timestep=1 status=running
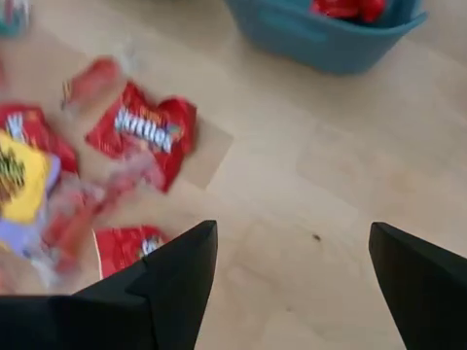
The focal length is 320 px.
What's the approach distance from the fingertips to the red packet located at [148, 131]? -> approx. 13.8 centimetres
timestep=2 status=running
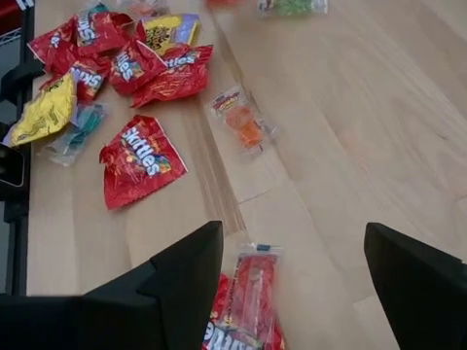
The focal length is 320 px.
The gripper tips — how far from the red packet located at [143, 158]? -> approx. 20.3 centimetres
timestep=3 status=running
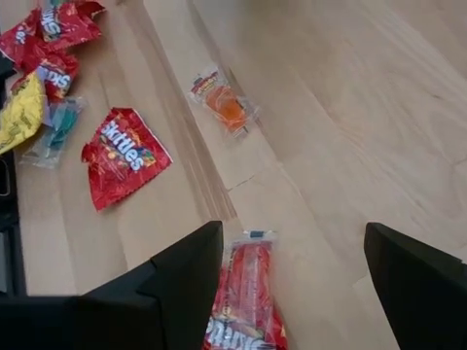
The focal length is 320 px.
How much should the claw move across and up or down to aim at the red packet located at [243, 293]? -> 2.4 centimetres to the left / 7.9 centimetres down
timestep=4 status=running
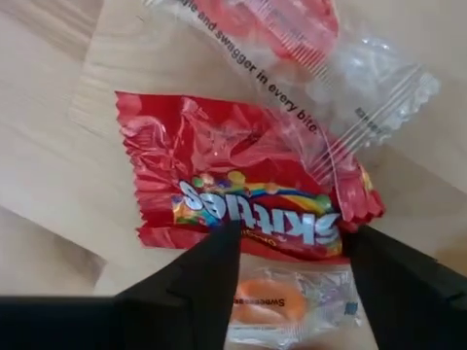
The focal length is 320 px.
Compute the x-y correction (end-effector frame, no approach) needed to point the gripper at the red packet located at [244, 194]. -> 1.7 centimetres to the left / 1.8 centimetres up
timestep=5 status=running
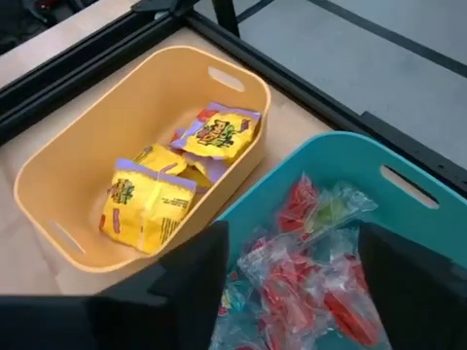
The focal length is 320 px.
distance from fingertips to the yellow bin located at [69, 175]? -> approx. 26.5 centimetres
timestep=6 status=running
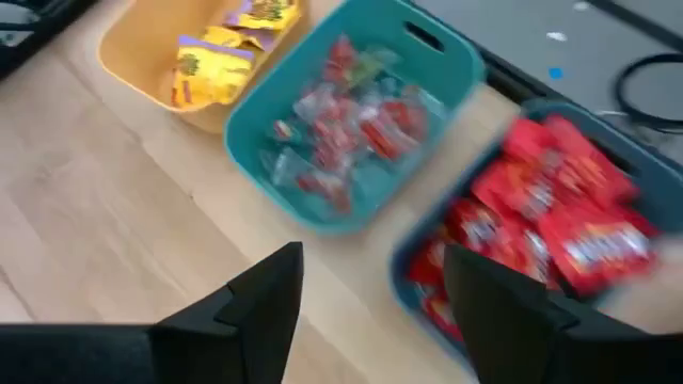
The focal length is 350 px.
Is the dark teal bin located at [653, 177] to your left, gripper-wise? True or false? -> false
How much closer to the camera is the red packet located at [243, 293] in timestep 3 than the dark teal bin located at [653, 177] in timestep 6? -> 5.9 centimetres
